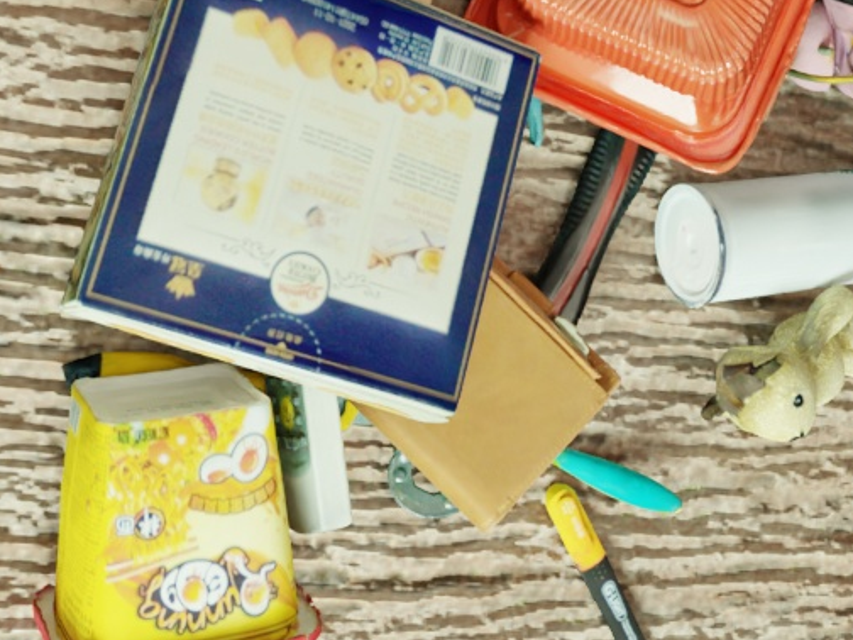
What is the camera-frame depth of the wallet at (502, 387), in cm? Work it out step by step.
Opposite edges: (543, 294), (395, 449)
Physical size parallel to the image plane: about 10.7 cm
Size in the image = sqrt((543 - 395)^2 + (449 - 294)^2) = 214 px
Focal length: about 1550 px
Depth = focal length * physical size / size in the image = 1550 * 10.7 / 214 = 77.5 cm
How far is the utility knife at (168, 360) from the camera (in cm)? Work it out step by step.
Opposite edges: (64, 362), (360, 413)
Physical size parallel to the image plane: about 14.8 cm
Size in the image = sqrt((360 - 64)^2 + (413 - 362)^2) = 300 px
Depth = focal length * physical size / size in the image = 1550 * 14.8 / 300 = 76.5 cm
